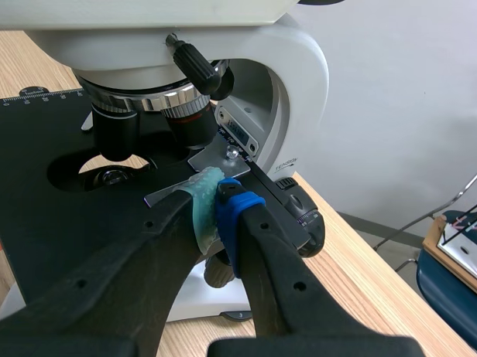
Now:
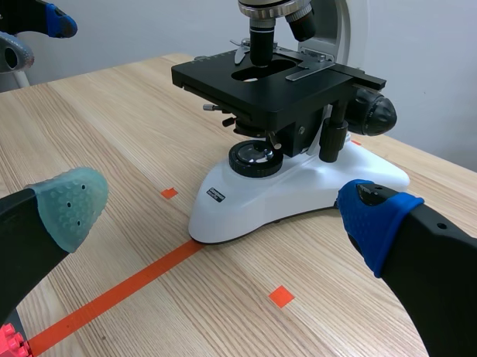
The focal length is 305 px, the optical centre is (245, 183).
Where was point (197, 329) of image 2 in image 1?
out of view
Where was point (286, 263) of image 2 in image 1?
out of view
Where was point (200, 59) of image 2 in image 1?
[30, 95]
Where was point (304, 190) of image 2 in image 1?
[175, 306]
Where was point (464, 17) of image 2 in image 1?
[445, 65]
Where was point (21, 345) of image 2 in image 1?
out of view
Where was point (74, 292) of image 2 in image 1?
out of view
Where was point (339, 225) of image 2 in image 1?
hidden
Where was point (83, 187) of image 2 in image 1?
out of view
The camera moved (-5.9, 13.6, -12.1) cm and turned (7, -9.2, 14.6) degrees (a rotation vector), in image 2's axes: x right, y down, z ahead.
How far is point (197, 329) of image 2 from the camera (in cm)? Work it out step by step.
In image 1: out of view, so can't triangulate
Estimated depth ≈ 28.8 cm
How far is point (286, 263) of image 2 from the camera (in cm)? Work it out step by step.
In image 1: out of view, so can't triangulate
Estimated depth ≈ 34.8 cm
